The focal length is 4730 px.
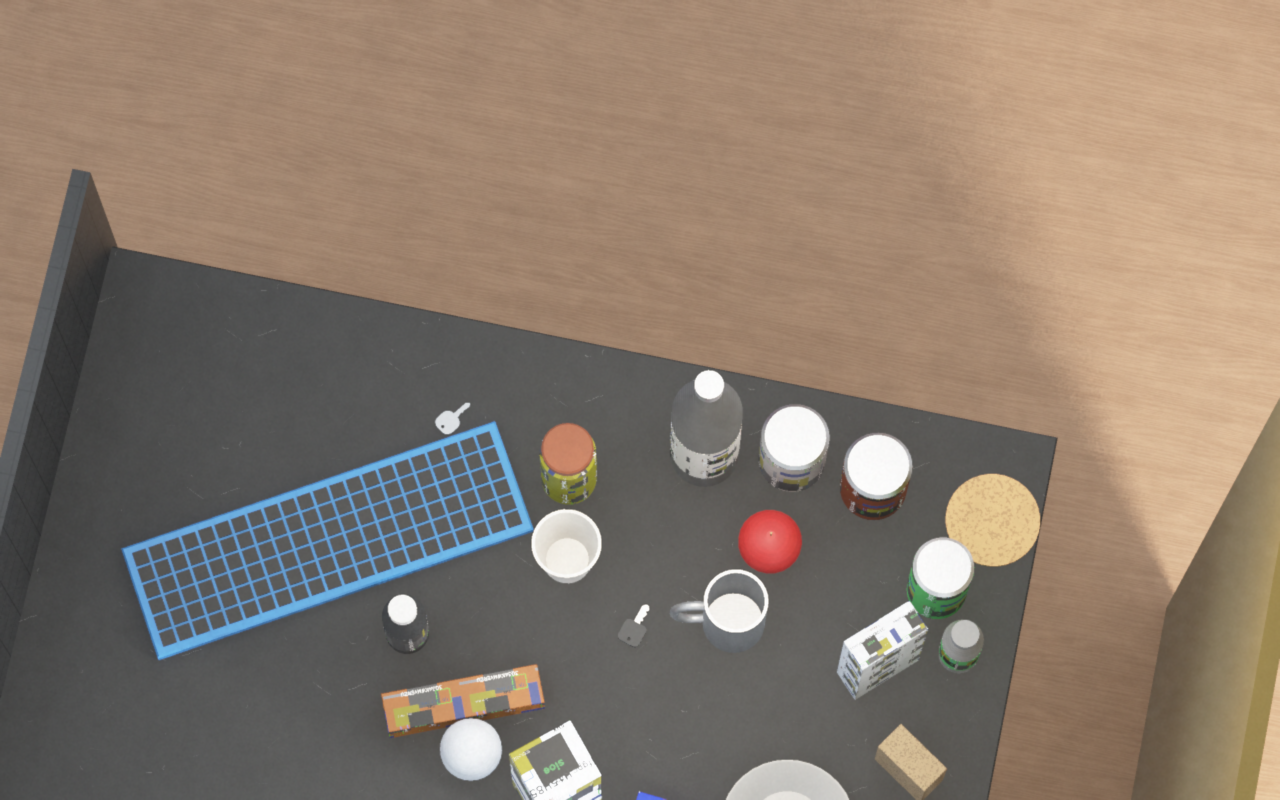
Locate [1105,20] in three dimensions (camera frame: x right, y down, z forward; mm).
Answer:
(607, -495, 6162)

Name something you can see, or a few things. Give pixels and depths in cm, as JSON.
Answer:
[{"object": "mug", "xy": [729, 611], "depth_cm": 518.4}, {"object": "bottle", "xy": [960, 646], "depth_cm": 507.1}]

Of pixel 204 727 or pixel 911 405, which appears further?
pixel 911 405

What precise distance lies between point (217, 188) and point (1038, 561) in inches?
45.62

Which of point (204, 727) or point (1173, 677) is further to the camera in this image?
point (1173, 677)

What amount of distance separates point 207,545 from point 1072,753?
1284mm

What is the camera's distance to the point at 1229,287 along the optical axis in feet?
19.921

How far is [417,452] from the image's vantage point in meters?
5.218

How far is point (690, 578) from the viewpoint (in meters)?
5.197

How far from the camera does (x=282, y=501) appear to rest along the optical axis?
520.0cm

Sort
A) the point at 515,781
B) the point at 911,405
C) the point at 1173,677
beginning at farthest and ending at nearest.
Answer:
1. the point at 911,405
2. the point at 1173,677
3. the point at 515,781

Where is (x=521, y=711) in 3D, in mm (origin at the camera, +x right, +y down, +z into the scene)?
(-129, 339, 5149)

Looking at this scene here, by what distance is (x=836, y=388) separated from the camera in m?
6.036

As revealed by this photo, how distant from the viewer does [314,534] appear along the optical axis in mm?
5191

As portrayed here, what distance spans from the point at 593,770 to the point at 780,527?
0.377 metres

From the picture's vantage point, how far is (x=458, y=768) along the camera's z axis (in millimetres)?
5090

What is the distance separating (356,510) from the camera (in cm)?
520.1

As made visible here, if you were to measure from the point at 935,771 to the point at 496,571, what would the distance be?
53.5cm
